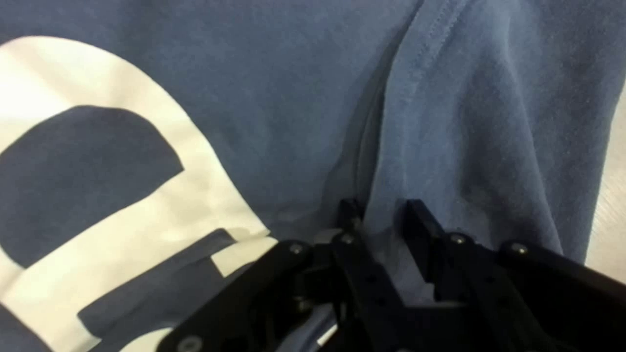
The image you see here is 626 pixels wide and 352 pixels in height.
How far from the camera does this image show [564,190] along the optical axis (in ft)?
0.557

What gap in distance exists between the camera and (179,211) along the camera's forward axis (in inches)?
6.28

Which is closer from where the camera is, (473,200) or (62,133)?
(62,133)

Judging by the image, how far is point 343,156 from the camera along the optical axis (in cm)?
16.3

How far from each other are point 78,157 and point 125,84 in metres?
0.037

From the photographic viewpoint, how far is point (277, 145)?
161 mm

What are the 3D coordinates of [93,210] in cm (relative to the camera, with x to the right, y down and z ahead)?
(-9.5, 1.5, 15.4)

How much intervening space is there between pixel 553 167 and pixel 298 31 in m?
0.134

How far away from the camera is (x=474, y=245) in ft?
0.405

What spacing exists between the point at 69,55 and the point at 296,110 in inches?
3.69

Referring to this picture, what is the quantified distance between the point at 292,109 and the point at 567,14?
0.131 meters

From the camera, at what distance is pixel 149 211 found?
15.8 cm

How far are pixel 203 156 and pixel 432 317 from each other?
0.366ft

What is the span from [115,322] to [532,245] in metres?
0.174

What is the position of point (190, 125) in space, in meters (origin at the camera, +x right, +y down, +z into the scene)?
(-0.053, -0.022, 0.155)

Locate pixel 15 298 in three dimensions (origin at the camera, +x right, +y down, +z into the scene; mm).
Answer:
(-128, 52, 154)

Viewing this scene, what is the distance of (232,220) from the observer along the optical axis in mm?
163

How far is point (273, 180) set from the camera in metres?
0.163

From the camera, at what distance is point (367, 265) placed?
0.341 feet
